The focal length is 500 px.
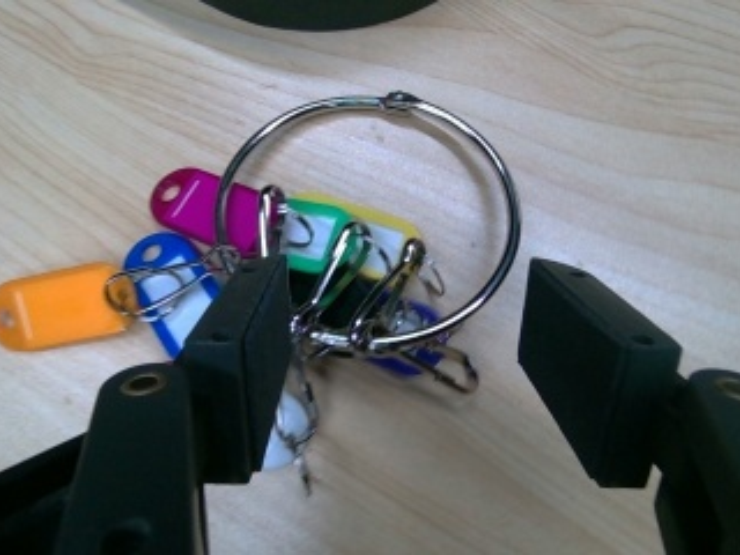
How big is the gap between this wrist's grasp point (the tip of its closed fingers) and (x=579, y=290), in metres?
0.038

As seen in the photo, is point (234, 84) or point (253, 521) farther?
point (234, 84)

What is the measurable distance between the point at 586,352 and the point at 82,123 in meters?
0.169

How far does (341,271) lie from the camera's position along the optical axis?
0.140 metres

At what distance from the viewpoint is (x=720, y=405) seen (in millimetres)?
65

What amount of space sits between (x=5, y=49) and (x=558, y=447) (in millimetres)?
223

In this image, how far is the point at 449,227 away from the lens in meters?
0.158

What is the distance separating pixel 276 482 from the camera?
0.142 meters

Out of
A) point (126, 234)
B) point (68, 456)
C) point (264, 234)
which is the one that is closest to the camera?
point (68, 456)

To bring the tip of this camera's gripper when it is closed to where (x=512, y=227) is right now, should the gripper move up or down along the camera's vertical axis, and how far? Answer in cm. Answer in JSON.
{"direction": "up", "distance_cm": 2.0}

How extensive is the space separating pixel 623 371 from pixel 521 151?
106 millimetres

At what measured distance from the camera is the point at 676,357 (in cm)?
7.2

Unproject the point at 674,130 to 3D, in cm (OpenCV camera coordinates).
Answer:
(9.9, -4.8, 16.4)

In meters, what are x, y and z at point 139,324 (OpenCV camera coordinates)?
(-0.070, 0.014, 0.151)

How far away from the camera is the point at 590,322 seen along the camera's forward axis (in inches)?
3.17

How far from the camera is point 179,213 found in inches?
6.00

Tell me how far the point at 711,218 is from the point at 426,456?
11.5 centimetres

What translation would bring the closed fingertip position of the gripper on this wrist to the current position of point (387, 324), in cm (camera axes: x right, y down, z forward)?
(-0.3, 0.6, 2.1)

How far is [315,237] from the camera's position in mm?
143

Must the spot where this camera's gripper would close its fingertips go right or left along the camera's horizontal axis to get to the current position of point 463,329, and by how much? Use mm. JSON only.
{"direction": "right", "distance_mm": 20}

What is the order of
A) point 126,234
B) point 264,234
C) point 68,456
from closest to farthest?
1. point 68,456
2. point 264,234
3. point 126,234

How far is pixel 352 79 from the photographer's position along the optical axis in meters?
0.169

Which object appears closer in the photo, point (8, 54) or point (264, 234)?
point (264, 234)

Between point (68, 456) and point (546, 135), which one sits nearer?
point (68, 456)

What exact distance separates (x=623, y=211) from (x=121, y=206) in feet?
0.523

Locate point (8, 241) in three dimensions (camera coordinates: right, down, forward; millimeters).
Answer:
(-115, -11, 158)

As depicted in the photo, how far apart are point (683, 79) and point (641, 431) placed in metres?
0.144
